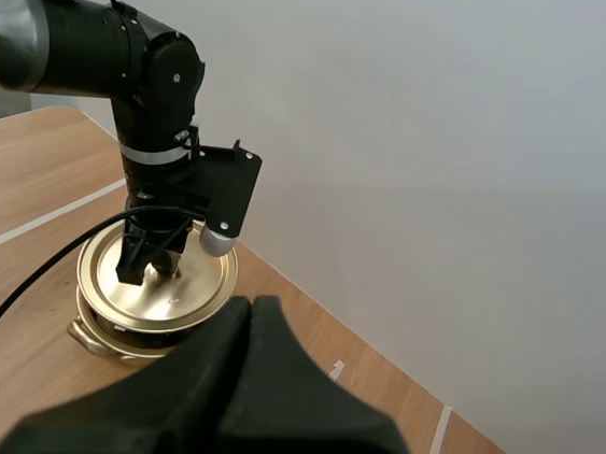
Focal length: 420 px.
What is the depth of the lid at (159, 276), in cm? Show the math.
Actual span ≈ 16.8 cm
Edges: (79, 278), (236, 276)
Span in the image = √((236 - 79)² + (278 - 276)²) = 157 px
Depth = focal length · actual span / span in the image = 420 · 16.8 / 157 = 44.9 cm
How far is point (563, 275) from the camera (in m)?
0.44
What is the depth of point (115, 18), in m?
0.26
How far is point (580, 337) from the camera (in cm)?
45.7
